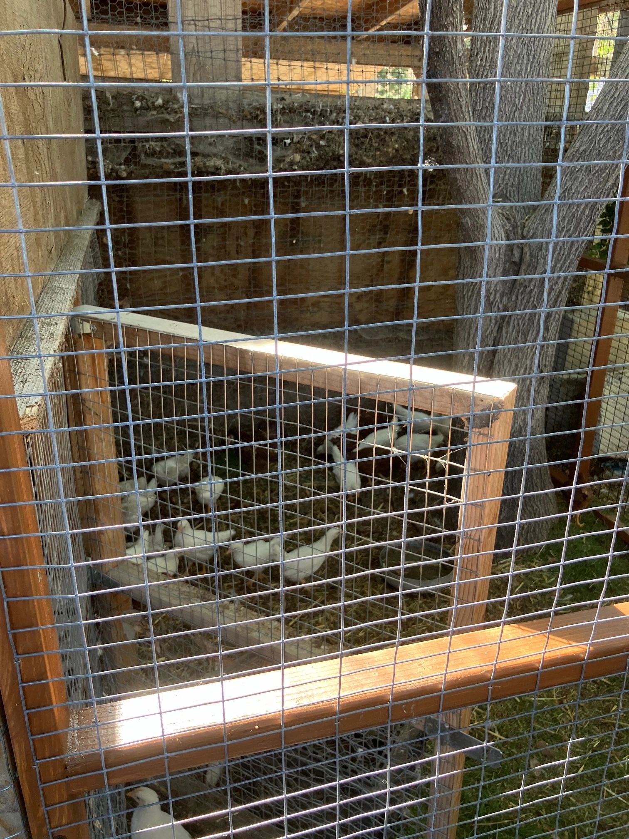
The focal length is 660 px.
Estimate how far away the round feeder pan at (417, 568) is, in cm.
274.4
